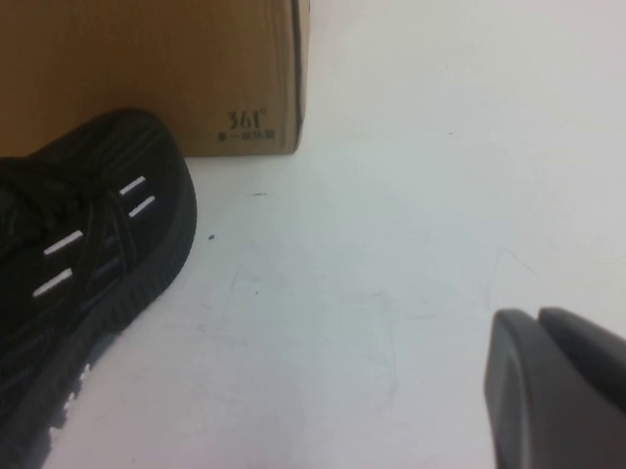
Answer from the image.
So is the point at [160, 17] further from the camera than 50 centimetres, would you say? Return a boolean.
false
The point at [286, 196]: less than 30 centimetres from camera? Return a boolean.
false
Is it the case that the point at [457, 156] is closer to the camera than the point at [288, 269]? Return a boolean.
false
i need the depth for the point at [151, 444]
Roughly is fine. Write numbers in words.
twenty-four centimetres
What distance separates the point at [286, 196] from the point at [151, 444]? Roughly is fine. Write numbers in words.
seventeen centimetres
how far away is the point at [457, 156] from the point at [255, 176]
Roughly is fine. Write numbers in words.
fourteen centimetres
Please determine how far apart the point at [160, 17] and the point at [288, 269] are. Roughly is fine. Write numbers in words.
sixteen centimetres
